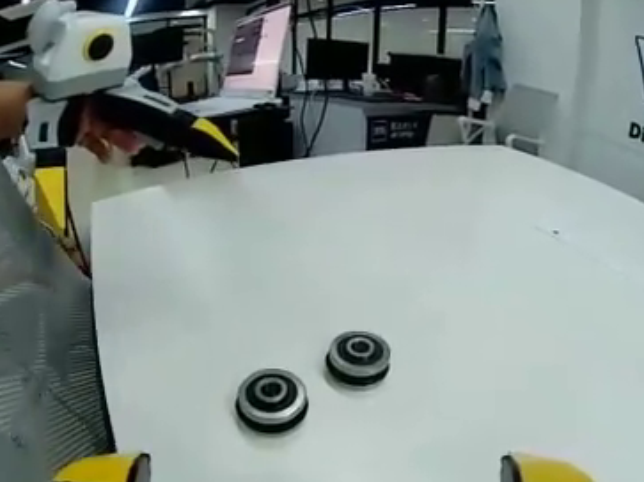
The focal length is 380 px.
Query: Taking depth into account, what's the distance between pixel column 439, row 470 and pixel column 398, row 117?
Options: 45.9 inches | 89.7 inches
Result: 89.7 inches
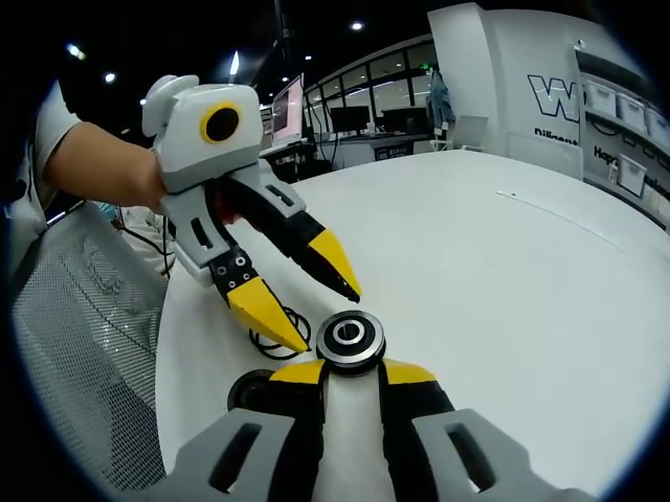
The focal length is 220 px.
Query: Taking depth into account, what's the distance between pixel column 274, row 114 and pixel column 201, row 360?
Options: 64.2 inches | 38.1 inches
Result: 38.1 inches
